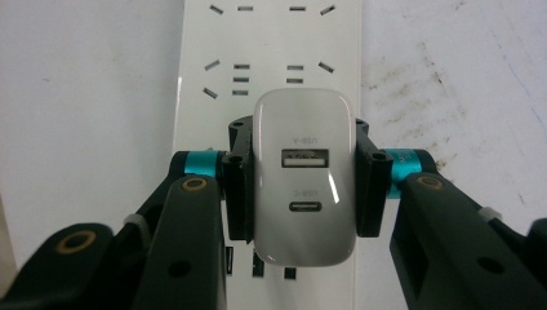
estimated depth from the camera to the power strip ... 13.3 centimeters
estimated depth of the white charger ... 9.5 centimeters
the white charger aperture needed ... 3.3 centimeters
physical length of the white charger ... 5.9 centimeters
